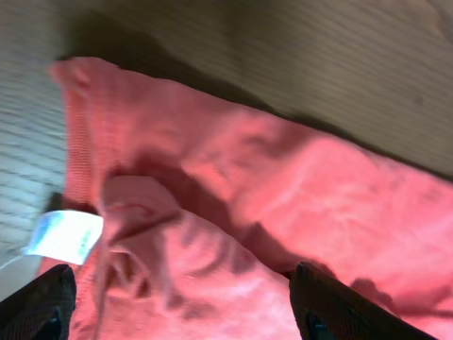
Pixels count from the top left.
In the image, the sideways direction away from the white label at column 66, row 235 for the gripper is right.
direction to move the cloth at column 232, row 194 to reach the white label at column 66, row 235, left or right: left
